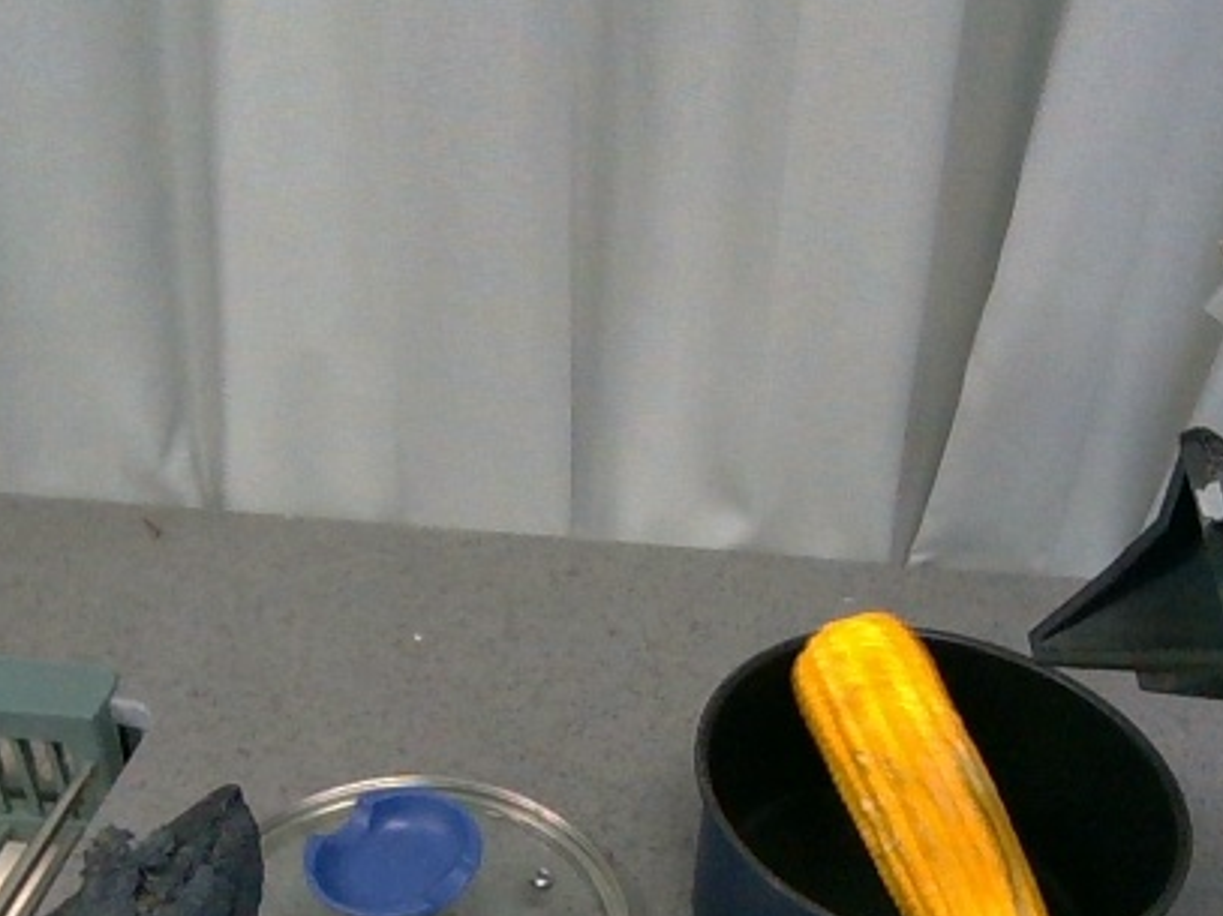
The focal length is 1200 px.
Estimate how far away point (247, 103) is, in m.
0.577
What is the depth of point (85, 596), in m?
0.630
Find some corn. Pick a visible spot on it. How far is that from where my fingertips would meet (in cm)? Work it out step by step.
Where the fingertips would meet: at (760, 831), depth ≈ 10.2 cm
Corn: at (911, 776), depth ≈ 39.6 cm
Forward = object depth - fingertip depth = 39.6 - 10.2 = 29.4 cm
Right of the fingertips ≈ 8.0 cm
Down from the fingertips ≈ 3.5 cm
Distance = √(forward² + right² + down²) = √(29.4² + 8.0² + 3.5²) = 30.7 cm
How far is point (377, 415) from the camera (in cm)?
66.6
